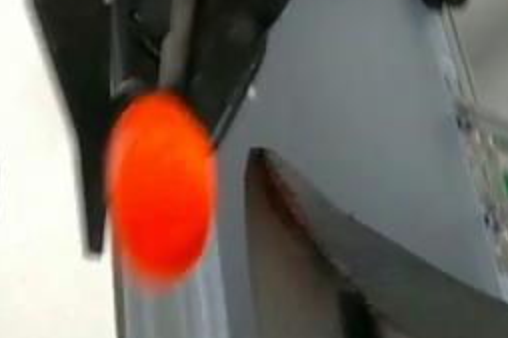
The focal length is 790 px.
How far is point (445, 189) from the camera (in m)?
0.843
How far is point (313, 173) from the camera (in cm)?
70.5
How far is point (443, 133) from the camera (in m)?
0.892
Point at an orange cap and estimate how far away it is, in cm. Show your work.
Pixel: (161, 163)
Edge pixels: (107, 187), (215, 187)
Size in pixels = 215 - 107 = 108 px
Real size ≈ 1.7 cm
Distance from the camera = focal length × real size / size in pixels = 790 × 1.7 / 108 = 12.4 cm
